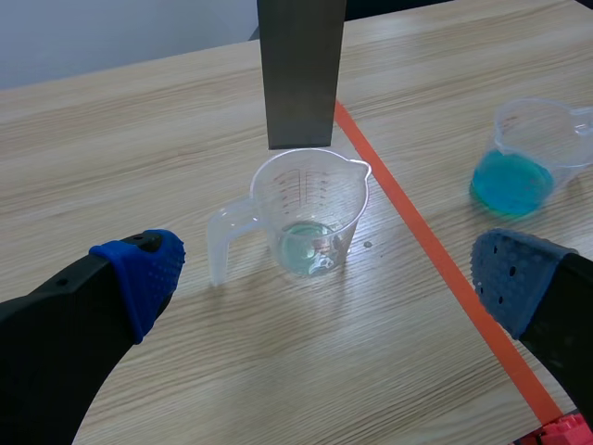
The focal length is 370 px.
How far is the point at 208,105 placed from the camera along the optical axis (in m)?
0.486

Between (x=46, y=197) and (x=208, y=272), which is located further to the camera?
(x=46, y=197)

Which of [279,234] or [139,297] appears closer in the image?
[139,297]

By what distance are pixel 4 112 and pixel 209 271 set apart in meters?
0.384

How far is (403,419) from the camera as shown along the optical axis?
278 millimetres

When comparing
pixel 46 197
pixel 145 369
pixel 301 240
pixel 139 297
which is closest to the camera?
pixel 139 297

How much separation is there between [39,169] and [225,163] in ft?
0.717

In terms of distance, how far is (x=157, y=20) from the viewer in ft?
3.287

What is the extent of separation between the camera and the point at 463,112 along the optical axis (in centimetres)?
47.7

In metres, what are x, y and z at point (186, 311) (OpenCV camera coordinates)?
(-0.102, 0.075, 0.330)

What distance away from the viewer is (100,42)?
86.2 centimetres

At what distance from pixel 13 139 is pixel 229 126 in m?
0.269

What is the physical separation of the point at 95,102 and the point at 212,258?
0.324 m

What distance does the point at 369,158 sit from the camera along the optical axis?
0.431 meters

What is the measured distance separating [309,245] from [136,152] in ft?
0.904

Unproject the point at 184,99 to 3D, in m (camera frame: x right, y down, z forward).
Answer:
(-0.155, -0.176, 0.492)

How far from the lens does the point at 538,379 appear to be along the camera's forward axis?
0.292 metres

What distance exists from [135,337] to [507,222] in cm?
38.6

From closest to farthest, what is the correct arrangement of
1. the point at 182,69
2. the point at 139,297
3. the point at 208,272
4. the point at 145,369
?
the point at 139,297
the point at 145,369
the point at 208,272
the point at 182,69

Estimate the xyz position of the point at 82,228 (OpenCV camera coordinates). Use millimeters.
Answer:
(-228, -1, 379)

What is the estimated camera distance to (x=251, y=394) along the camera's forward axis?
291 millimetres

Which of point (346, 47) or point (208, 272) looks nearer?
point (208, 272)

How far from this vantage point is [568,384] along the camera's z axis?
80mm
